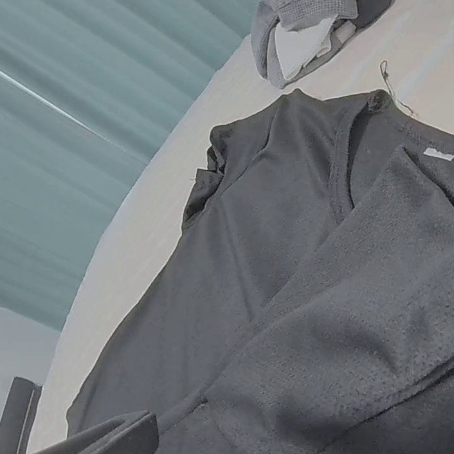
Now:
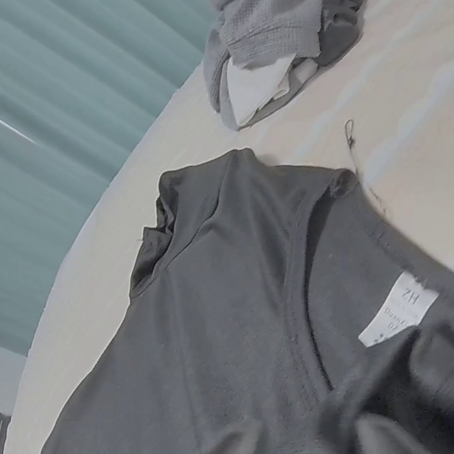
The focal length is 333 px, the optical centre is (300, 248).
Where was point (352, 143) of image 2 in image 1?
[386, 76]
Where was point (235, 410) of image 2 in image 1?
[284, 277]
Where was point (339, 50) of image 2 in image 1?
[374, 14]
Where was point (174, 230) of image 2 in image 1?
[225, 171]
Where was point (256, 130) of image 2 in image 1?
[301, 83]
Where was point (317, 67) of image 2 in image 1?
[355, 29]
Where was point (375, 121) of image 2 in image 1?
[405, 58]
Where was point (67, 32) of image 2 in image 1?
[110, 17]
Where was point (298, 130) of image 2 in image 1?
[339, 75]
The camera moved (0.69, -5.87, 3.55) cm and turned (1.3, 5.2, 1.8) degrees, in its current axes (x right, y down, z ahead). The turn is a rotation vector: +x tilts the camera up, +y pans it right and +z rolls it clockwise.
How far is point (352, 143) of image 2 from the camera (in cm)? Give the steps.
Same point in image 1: (386, 76)
Lens distortion: too large to triangulate
Depth by eye: about 19.8 cm
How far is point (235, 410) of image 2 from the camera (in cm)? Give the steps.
Same point in image 1: (284, 277)
Lens distortion: too large to triangulate
Depth by eye: about 15.4 cm
